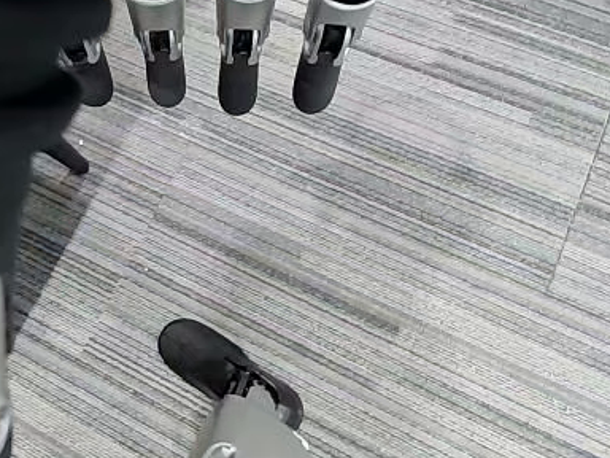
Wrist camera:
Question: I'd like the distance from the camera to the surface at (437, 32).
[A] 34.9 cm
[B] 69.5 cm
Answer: [B] 69.5 cm

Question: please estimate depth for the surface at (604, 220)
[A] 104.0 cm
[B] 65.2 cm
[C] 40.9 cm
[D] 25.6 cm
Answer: [B] 65.2 cm

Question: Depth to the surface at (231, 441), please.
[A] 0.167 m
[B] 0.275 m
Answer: [B] 0.275 m

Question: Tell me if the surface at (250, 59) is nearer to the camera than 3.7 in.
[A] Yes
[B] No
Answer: [B] No

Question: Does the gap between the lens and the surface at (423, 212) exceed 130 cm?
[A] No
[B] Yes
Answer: [A] No

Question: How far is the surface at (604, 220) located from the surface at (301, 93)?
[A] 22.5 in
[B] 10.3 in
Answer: [A] 22.5 in

